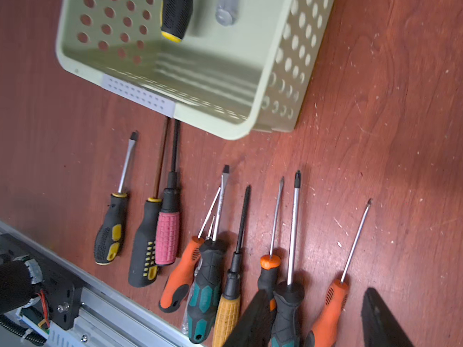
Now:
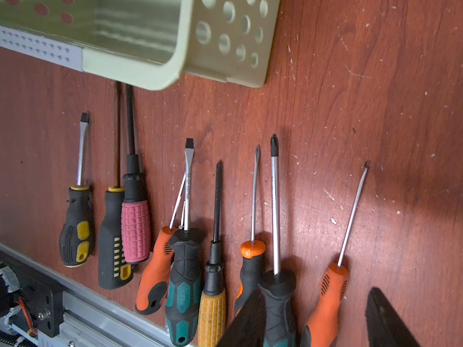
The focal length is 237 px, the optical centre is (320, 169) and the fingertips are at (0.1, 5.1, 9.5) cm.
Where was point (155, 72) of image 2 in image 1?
[232, 128]
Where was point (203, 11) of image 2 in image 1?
[269, 90]
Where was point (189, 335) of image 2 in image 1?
[206, 333]
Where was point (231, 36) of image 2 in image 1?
[280, 101]
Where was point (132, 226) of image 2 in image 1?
[166, 233]
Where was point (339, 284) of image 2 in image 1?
[341, 297]
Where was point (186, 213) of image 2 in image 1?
[215, 226]
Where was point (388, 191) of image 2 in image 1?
[385, 224]
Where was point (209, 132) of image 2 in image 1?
[242, 161]
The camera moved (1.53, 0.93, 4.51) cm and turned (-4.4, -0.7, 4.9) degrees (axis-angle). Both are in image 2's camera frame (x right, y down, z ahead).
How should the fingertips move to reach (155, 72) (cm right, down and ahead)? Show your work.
Same point in image 1: (232, 128)
Lens distortion: small
Corrected for the turn = (232, 128) rotated by (4.4, 0.7, -4.9) degrees = (230, 117)
Parallax in x = 230 - 155 = 75 px
Pixels from centre = 230 - 320 = -90 px
Depth = (focal length * move right - pixels from centre * move ahead) / parallax = (237 * 1.53 - (-90) * 4.51) / 75 = (362.61 - (-405.9)) / 75 = 768.51 / 75 = 10.2 cm
Right of the camera: about -7.1 cm
Down from the camera: about -4.0 cm
From the fingertips = (right, down, depth) - fingertips = (-7.1, -4.0, 10.2) - (0.1, 5.1, 9.5) = (-7.2, -9.1, 0.7) cm
Would the fingertips close on that exact spot? no
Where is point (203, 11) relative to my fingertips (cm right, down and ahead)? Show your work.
Same point in image 1: (269, 90)
Lens distortion: small
Corrected for the turn = (269, 90) rotated by (4.4, 0.7, -4.9) degrees = (263, 74)
Parallax in y = 74 - 11 = 63 px
Pixels from centre = 74 - 169 = -95 px
Depth = (focal length * move down - pixels from centre * move ahead) / parallax = (237 * 0.93 - (-95) * 4.51) / 63 = (220.41 - (-428.45)) / 63 = 648.86 / 63 = 10.3 cm
Right of the camera: about -5.1 cm
Down from the camera: about -6.4 cm
From the fingertips = (right, down, depth) - fingertips = (-5.1, -6.4, 10.3) - (0.1, 5.1, 9.5) = (-5.2, -11.5, 0.8) cm
Would the fingertips close on that exact spot? no
